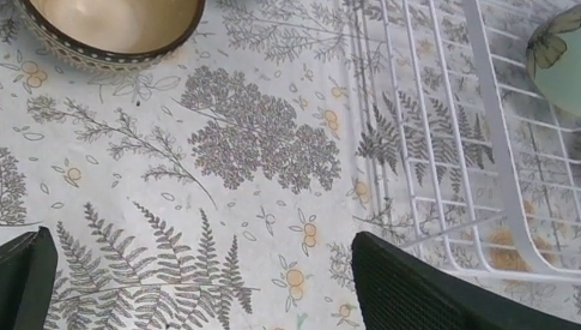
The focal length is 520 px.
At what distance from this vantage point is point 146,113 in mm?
325

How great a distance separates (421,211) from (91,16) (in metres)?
0.287

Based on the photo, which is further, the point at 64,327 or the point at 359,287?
the point at 64,327

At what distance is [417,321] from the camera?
107 millimetres

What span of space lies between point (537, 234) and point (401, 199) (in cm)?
15.3

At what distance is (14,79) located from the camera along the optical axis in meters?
0.285

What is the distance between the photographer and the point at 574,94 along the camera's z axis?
1.616 ft

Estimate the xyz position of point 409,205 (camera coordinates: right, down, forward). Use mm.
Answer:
(90, 32, 421)

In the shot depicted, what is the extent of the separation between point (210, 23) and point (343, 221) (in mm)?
174

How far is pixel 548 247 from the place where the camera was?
0.494 metres

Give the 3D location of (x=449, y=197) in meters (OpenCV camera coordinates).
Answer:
(0.128, 0.027, 0.450)

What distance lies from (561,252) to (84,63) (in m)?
0.442

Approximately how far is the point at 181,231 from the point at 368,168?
0.165 m

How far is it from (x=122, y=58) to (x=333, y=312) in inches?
8.34

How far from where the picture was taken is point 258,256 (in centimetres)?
33.4

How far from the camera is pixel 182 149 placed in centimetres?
33.0

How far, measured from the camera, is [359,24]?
46.5 cm

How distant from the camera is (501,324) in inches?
3.30

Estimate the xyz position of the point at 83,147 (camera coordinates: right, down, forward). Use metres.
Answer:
(-0.124, -0.011, 0.294)

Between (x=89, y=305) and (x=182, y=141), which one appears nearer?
(x=89, y=305)

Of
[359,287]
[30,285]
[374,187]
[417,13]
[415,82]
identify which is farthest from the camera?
[417,13]

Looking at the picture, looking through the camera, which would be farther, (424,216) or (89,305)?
(424,216)

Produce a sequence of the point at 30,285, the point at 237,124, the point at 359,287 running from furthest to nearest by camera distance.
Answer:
the point at 237,124, the point at 359,287, the point at 30,285
